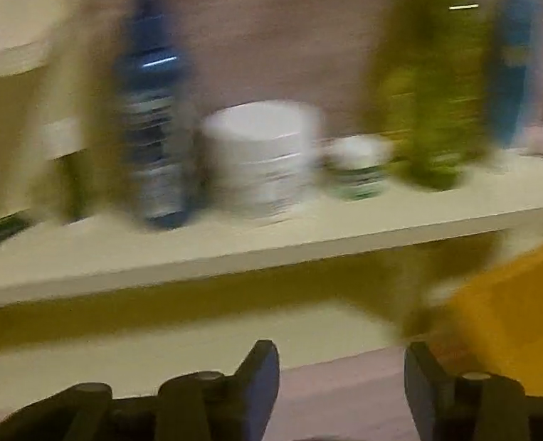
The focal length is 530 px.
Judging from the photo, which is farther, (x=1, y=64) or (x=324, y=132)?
(x=324, y=132)

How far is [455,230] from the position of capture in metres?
0.32

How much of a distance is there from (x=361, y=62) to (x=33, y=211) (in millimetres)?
247

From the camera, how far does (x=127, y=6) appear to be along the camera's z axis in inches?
10.40

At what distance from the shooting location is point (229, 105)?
0.33 meters

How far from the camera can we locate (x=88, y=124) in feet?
1.09

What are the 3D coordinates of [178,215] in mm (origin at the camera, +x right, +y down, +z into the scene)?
(-56, -3, 317)

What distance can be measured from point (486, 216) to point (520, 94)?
9.5 centimetres

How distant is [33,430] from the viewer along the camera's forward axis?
80 mm

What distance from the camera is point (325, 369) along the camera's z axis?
34.0cm

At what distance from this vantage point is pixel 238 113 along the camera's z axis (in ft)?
1.07

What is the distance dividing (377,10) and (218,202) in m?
0.16

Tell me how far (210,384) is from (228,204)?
22.5 cm

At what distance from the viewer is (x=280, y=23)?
31.3cm

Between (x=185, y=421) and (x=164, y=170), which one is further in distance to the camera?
(x=164, y=170)

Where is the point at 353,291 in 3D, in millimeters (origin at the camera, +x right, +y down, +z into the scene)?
(64, 57, 416)

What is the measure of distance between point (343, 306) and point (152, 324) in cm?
14.7

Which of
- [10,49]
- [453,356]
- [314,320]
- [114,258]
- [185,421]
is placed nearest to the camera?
[185,421]

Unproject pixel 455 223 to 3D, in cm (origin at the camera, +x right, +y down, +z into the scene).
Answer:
(11.5, 0.2, 32.0)

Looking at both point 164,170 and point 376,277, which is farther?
point 376,277

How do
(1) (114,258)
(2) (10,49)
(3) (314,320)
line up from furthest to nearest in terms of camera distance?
(3) (314,320) → (1) (114,258) → (2) (10,49)

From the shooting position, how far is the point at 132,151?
295 mm

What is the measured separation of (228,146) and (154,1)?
92mm
